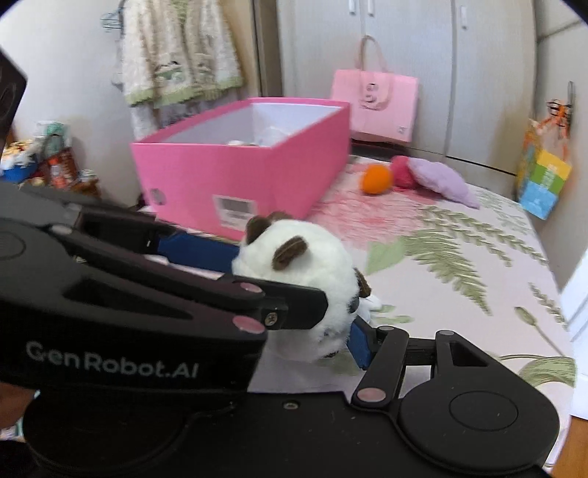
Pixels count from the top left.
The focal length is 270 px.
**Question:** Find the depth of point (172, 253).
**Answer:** 13.6 centimeters

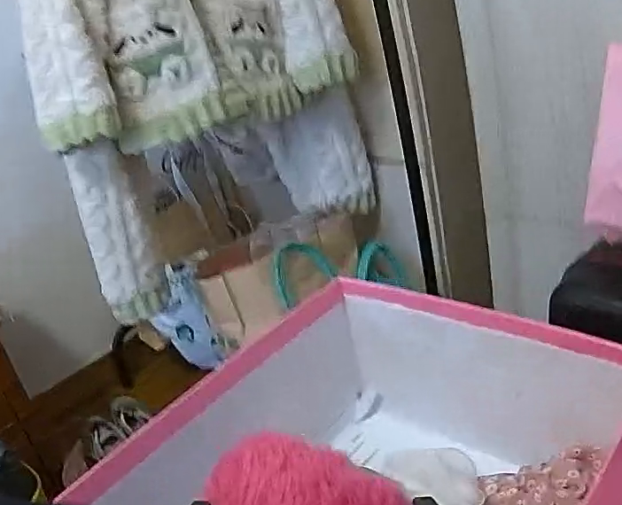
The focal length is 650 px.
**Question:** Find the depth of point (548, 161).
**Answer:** 98.6 centimeters

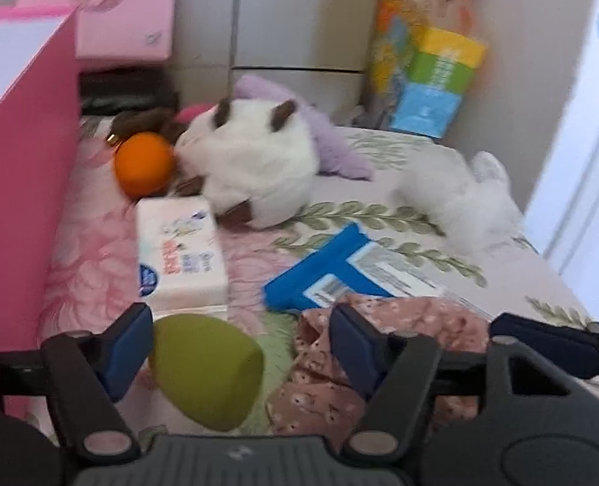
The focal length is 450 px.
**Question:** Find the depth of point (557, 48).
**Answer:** 50.6 centimeters

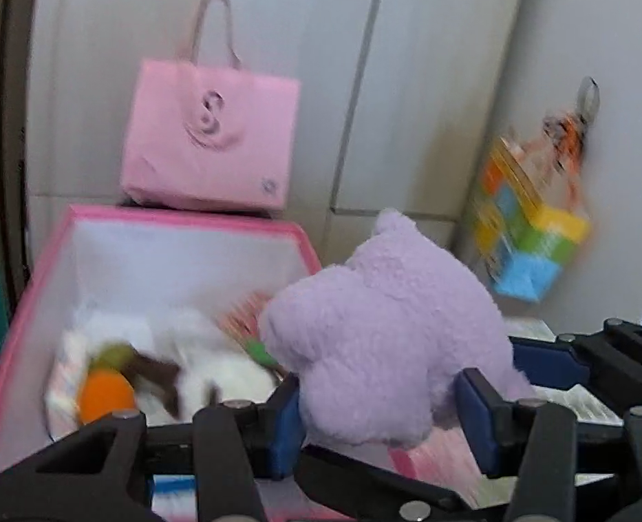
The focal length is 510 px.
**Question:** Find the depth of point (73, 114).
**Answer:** 94.3 centimeters

